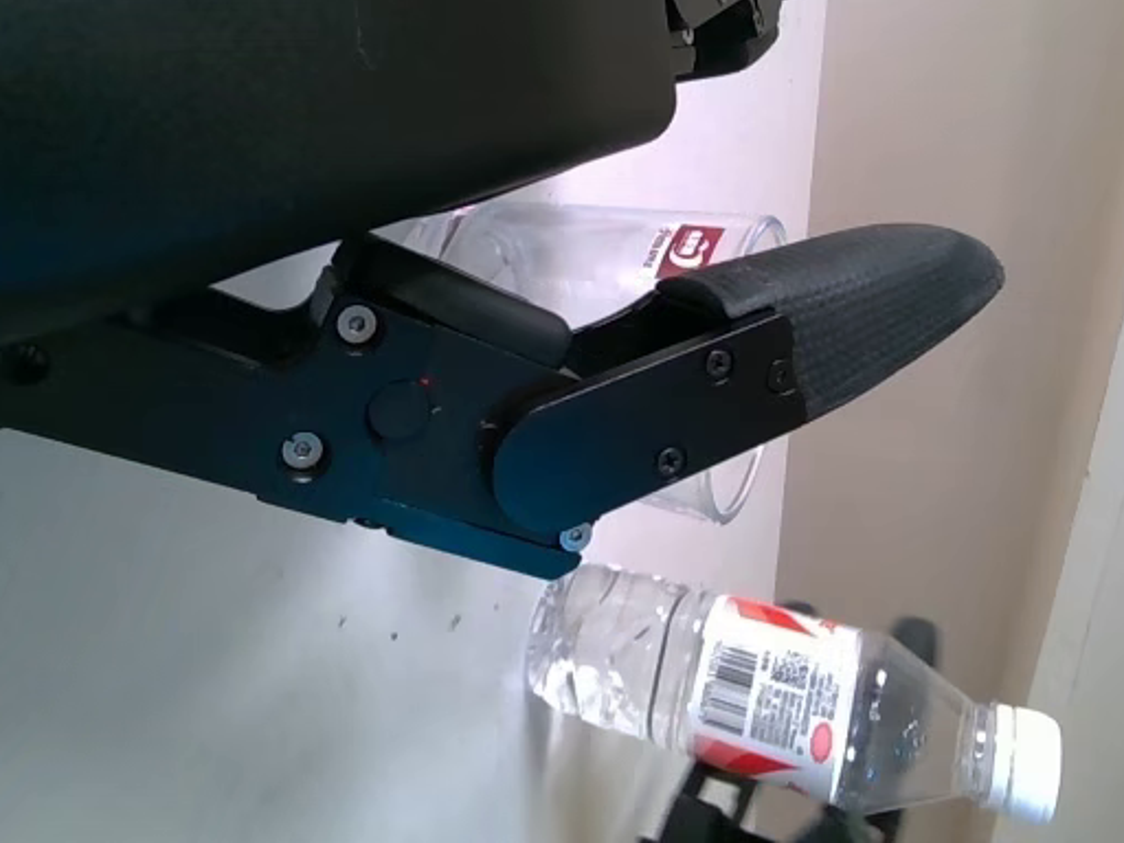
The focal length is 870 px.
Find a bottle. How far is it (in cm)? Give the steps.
Pixel: (773, 688)
Edges: (534, 623), (1056, 784)
Apparent size = √((1056 − 534)² + (784 − 623)²) = 546 px
Physical size ≈ 18.3 cm
Distance = focal length × physical size / apparent size = 870 × 18.3 / 546 = 29.2 cm
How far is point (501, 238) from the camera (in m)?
0.222
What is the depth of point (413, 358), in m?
0.097
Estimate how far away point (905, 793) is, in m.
0.285
